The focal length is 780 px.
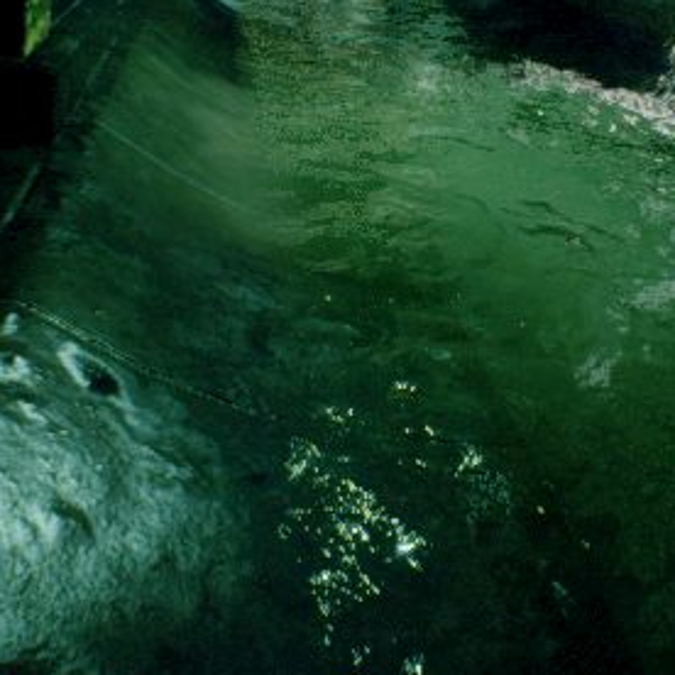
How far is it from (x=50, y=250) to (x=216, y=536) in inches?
32.2

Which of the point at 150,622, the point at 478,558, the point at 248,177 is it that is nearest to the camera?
the point at 150,622

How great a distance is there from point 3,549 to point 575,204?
3735 millimetres

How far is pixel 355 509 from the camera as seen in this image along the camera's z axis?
1.79 meters

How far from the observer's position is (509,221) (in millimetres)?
3916

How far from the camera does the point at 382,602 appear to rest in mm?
1598

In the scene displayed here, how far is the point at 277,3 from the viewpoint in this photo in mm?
8037

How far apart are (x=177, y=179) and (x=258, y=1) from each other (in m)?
5.78

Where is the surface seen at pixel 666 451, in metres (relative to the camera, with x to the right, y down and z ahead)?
(1.02, 0.34, 2.44)

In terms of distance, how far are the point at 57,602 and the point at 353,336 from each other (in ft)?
4.27

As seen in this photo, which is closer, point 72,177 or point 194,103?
point 72,177

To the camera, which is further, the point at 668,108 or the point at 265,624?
the point at 668,108

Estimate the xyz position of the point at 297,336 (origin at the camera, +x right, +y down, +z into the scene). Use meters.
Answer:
(-0.11, -0.02, 2.32)

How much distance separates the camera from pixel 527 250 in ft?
11.9

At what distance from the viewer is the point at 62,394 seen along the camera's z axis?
5.22ft

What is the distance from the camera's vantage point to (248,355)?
214 centimetres

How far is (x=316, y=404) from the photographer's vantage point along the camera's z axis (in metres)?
2.07

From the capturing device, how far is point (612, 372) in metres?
2.79

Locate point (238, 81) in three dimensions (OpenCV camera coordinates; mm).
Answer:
(-604, -1558, 4608)

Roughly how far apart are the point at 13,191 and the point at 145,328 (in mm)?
566

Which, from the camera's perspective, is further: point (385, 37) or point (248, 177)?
point (385, 37)

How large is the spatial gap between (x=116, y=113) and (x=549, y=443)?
6.34 ft

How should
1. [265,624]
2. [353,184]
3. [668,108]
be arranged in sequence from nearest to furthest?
1. [265,624]
2. [353,184]
3. [668,108]
